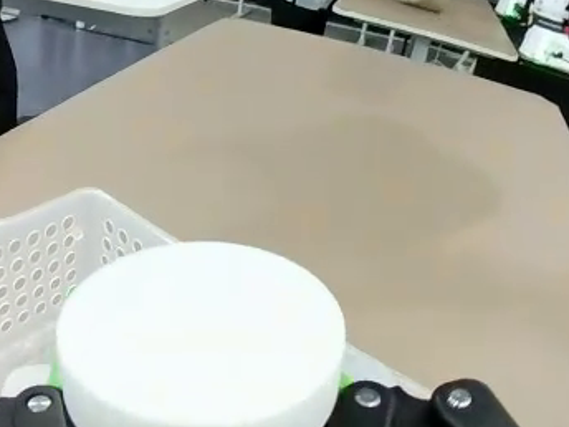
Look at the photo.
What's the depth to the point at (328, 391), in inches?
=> 4.2
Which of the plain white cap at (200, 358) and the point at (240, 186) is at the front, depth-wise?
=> plain white cap at (200, 358)
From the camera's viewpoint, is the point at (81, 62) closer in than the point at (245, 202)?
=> No.
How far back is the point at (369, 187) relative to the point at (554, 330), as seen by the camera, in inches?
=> 5.2
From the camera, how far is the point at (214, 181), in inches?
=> 19.6
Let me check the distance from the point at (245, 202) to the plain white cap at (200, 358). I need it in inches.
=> 14.8
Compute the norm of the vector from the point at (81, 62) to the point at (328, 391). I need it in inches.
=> 138.5
